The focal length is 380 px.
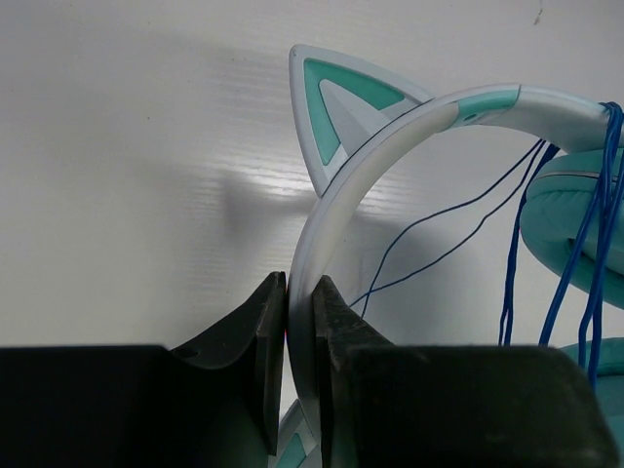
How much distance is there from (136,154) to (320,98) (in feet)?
0.365

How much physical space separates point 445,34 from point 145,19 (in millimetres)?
198

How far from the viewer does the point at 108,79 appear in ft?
0.628

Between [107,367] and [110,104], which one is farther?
[110,104]

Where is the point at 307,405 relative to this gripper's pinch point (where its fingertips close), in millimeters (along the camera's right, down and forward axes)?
(3, 40, -20)

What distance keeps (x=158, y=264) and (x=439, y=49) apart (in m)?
0.235

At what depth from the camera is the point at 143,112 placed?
0.644ft

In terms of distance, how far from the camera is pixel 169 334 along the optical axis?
0.192m

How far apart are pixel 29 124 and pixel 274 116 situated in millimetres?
120

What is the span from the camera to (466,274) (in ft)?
0.851

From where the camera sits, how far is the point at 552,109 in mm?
132

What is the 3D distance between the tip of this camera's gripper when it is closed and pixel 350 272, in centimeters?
8.5

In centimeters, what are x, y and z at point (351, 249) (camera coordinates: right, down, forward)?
(2.2, 0.6, 23.1)

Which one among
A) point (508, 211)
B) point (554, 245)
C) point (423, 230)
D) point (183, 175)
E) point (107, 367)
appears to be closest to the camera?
point (107, 367)

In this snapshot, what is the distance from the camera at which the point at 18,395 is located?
0.033 meters

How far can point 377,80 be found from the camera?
0.131 meters

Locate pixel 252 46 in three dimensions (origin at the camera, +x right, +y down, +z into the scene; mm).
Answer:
(-36, -112, 220)

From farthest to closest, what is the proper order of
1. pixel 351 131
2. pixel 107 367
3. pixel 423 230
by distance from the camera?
pixel 423 230 → pixel 351 131 → pixel 107 367

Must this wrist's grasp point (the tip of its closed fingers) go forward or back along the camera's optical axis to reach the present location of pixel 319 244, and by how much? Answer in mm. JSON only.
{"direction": "back", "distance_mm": 21}

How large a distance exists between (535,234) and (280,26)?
7.17 inches

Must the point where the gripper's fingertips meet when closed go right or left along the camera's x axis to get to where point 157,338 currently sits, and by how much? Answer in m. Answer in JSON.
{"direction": "left", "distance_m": 0.073}

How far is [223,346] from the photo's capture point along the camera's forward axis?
79 millimetres

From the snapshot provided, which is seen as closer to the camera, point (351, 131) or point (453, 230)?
point (351, 131)

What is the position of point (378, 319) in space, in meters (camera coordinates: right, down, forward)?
(0.039, 0.049, 0.234)

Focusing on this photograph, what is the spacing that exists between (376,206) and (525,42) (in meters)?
0.195

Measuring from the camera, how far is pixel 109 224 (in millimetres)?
187

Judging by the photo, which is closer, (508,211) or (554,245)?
(554,245)
